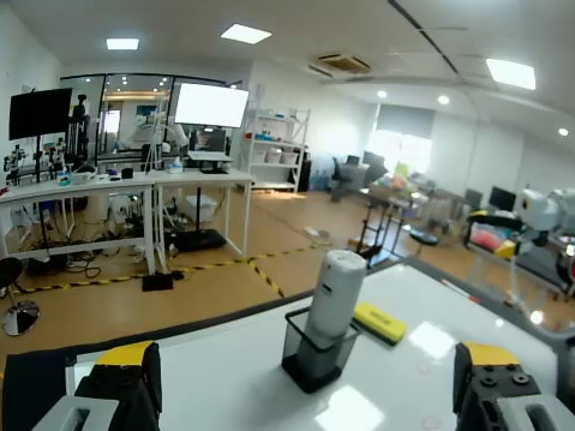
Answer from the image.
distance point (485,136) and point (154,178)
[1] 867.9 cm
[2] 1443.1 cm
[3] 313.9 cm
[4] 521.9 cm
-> [4]
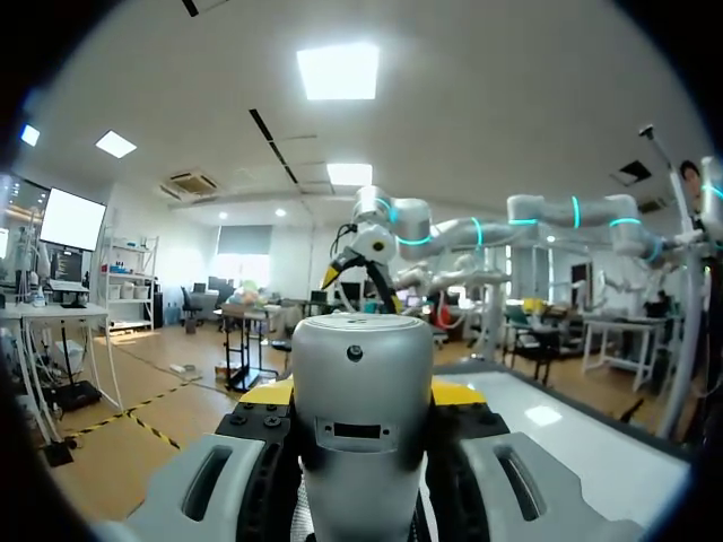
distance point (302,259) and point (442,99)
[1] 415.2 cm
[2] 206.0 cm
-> [1]
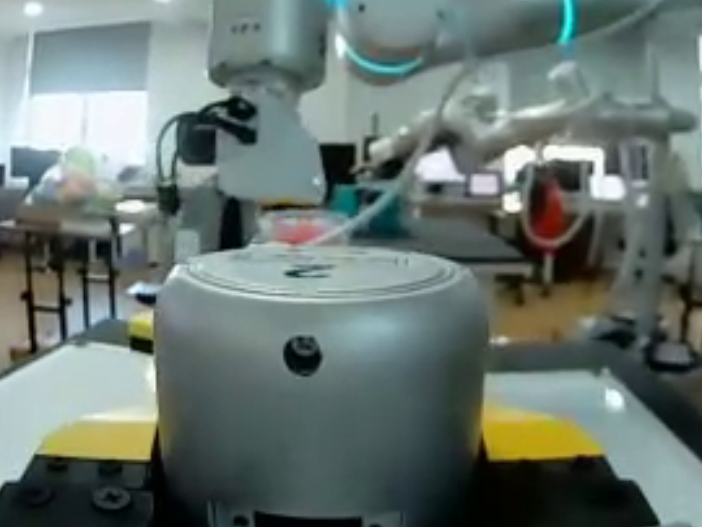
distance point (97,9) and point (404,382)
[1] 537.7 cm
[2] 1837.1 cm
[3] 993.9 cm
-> [1]
